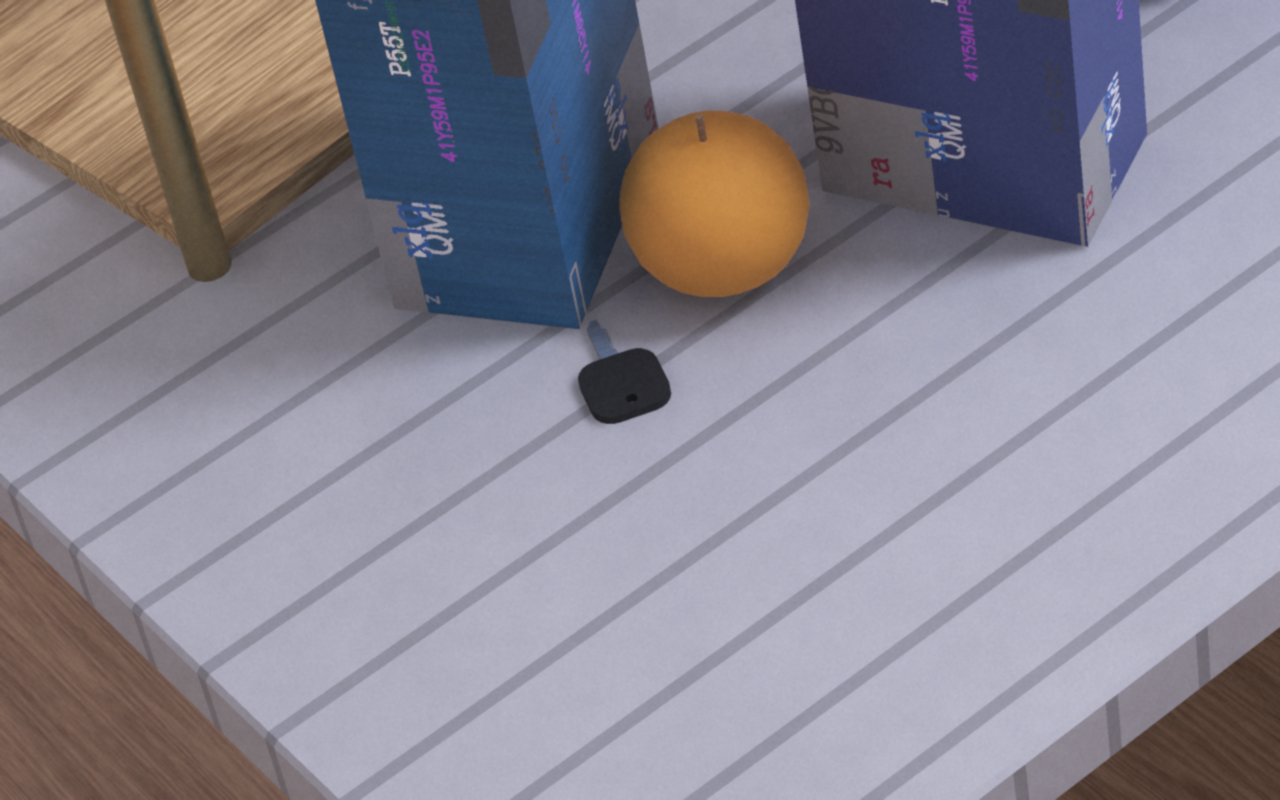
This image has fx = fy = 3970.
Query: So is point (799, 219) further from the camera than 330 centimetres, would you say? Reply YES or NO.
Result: NO
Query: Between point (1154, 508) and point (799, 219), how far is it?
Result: Around 16 centimetres
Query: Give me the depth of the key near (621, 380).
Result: Around 131 centimetres
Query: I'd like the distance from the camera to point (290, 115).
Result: Around 142 centimetres
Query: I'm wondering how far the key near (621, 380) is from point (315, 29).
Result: Around 22 centimetres
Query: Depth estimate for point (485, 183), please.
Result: Around 129 centimetres
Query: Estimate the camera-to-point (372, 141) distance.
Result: Around 130 centimetres
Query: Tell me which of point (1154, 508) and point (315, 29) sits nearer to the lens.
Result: Point (1154, 508)
